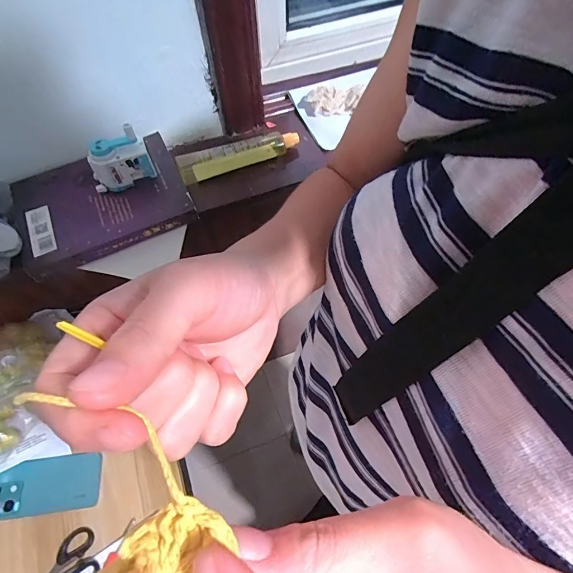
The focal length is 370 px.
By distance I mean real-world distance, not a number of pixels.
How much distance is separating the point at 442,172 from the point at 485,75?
48 millimetres

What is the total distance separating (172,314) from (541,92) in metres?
0.178

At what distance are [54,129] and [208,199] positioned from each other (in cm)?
26.0

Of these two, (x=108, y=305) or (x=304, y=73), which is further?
(x=304, y=73)

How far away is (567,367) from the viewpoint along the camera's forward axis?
155 millimetres

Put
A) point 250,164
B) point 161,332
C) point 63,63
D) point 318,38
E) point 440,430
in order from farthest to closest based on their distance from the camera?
point 318,38
point 250,164
point 63,63
point 440,430
point 161,332

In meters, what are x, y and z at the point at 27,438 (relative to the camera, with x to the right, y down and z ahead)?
(-0.397, 0.232, 0.561)

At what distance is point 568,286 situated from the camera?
15.3cm

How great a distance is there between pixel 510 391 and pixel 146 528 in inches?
6.28

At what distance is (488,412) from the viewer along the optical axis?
17.5 centimetres

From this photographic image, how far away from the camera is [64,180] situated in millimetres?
553

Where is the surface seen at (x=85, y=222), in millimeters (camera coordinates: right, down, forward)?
(-288, -91, 523)

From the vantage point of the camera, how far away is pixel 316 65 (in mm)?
710

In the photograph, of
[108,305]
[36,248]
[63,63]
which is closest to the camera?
[108,305]

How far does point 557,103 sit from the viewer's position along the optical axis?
152 millimetres

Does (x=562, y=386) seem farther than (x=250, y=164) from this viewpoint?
No

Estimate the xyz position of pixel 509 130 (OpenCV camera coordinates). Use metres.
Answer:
(0.105, -0.073, 0.172)

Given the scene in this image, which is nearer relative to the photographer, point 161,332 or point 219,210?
point 161,332

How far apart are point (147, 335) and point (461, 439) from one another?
0.159 metres

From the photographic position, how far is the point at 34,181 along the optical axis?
54.3 cm

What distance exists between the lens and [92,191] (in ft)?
1.782

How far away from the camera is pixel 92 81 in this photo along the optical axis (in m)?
0.495

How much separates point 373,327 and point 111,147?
454mm
